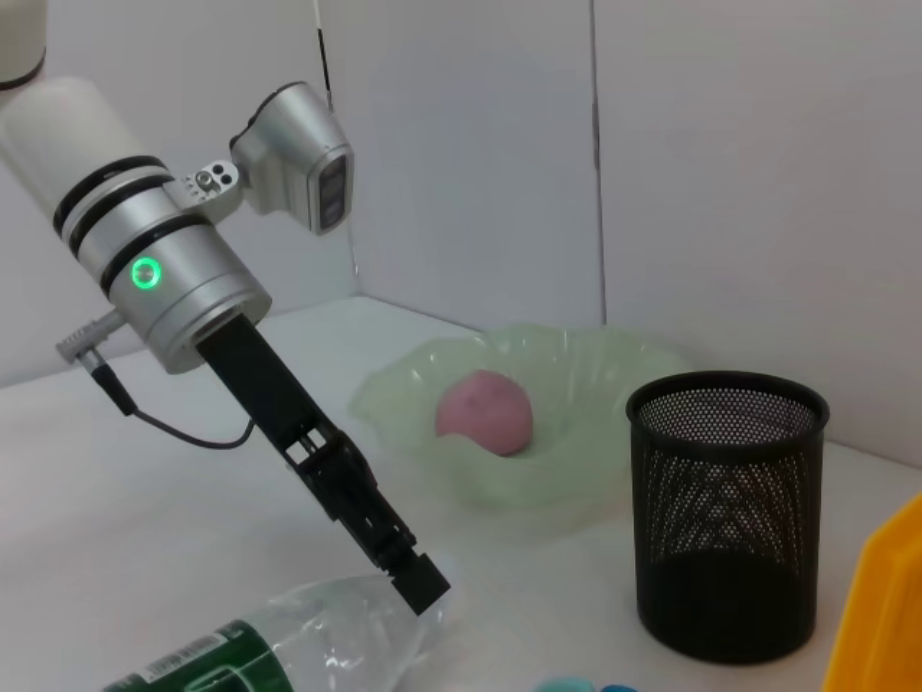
**Longest visible extent of the pen holder? Report lengths in inches.**
5.0 inches

**Check which of the peach and the bottle is farther from the camera.**
the peach

**Between the pen holder and the plate, which is further from where the shot was taken?**
the plate

**distance the pen holder at (728, 505) and the bottle at (275, 650)
Report lengths in inches.**
7.4 inches

